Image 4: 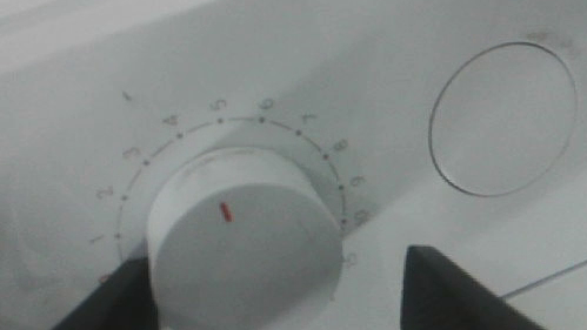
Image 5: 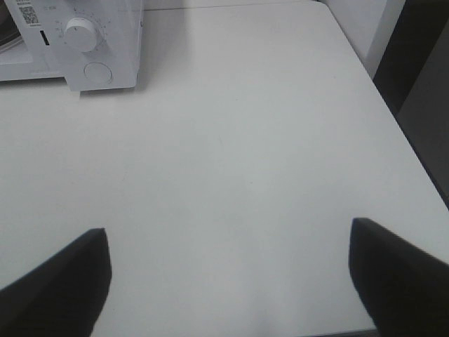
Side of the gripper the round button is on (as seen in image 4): right
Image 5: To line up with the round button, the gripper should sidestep left.
